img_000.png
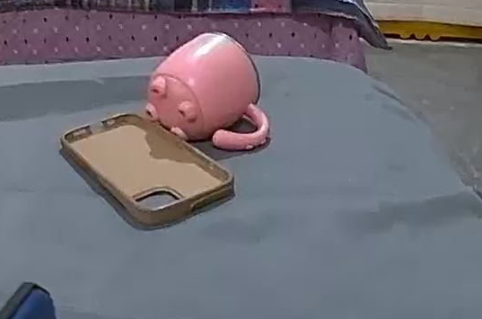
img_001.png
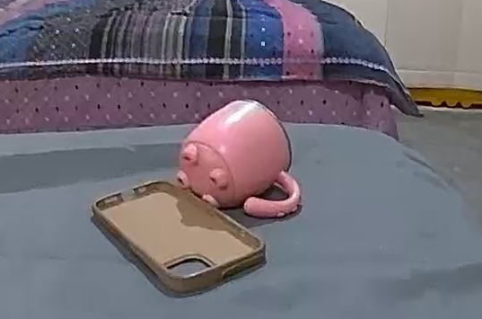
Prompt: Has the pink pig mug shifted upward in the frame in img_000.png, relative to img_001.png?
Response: yes

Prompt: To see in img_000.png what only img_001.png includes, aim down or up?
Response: up

